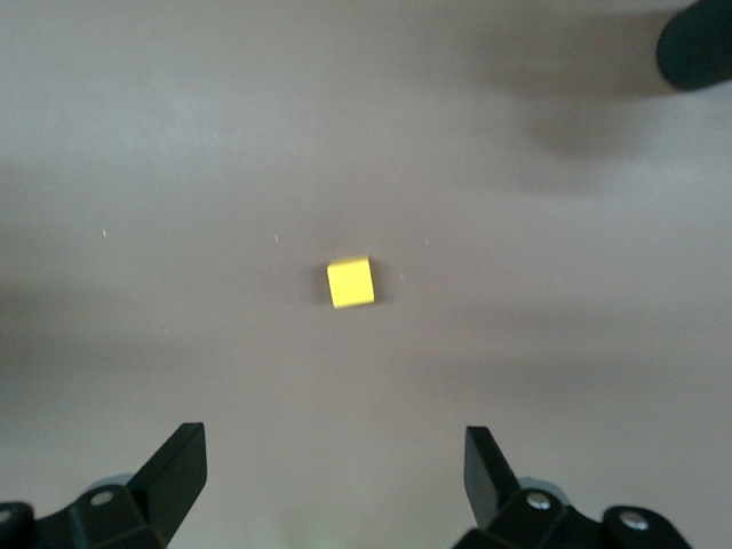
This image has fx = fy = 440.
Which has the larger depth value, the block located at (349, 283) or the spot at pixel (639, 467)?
the spot at pixel (639, 467)
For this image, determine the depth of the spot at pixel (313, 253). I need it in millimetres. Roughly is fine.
approx. 564 mm
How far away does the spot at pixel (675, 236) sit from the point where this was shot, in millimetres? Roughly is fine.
approx. 556 mm
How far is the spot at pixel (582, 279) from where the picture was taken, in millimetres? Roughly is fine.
approx. 567 mm
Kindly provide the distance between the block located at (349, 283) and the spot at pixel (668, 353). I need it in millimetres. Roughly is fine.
approx. 438 mm
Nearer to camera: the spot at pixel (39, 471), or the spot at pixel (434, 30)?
the spot at pixel (434, 30)
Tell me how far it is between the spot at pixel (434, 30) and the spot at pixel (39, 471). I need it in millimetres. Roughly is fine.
approx. 794 mm
